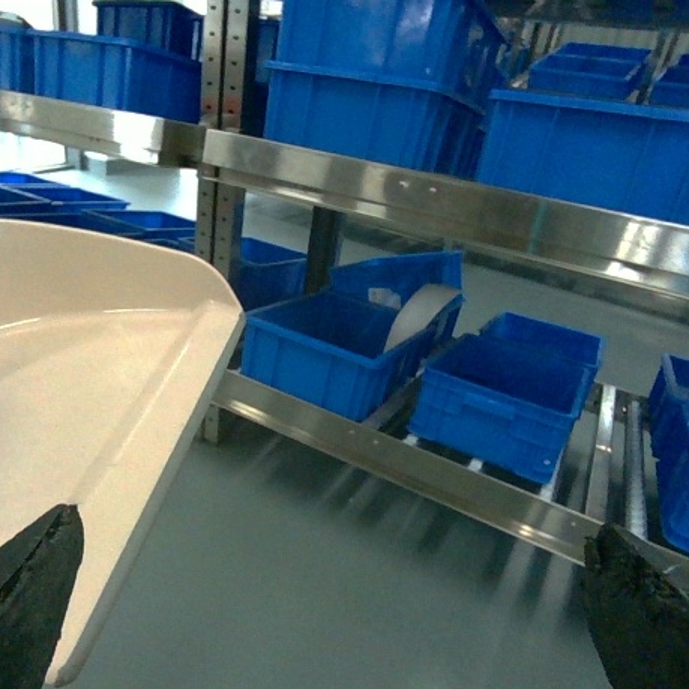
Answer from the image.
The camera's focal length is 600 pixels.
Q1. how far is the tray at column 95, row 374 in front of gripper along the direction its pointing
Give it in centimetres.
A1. 17.4

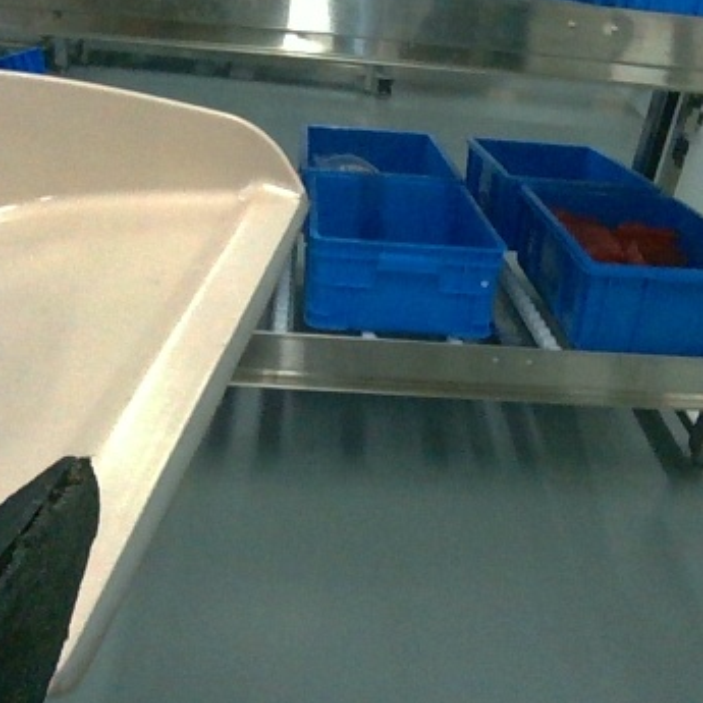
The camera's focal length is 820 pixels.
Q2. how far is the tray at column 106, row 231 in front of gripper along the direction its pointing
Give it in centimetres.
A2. 20.0

